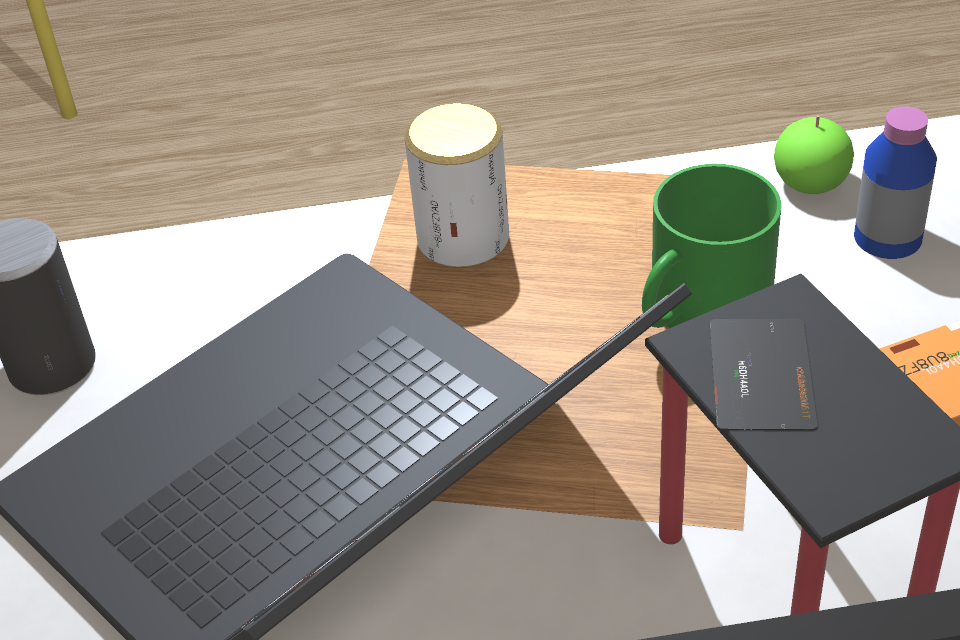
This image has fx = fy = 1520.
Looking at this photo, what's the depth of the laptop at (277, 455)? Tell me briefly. Looks like 104.8 cm.
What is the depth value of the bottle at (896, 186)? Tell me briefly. The depth is 112.1 cm.
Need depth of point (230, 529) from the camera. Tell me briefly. I'd say 100.2 cm.
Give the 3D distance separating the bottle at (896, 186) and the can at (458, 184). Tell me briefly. It's about 32.4 cm.
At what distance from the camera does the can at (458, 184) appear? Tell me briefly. Roughly 113.1 cm.
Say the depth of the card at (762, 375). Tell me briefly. Roughly 85.1 cm.
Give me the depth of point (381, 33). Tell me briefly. Depth: 287.9 cm.
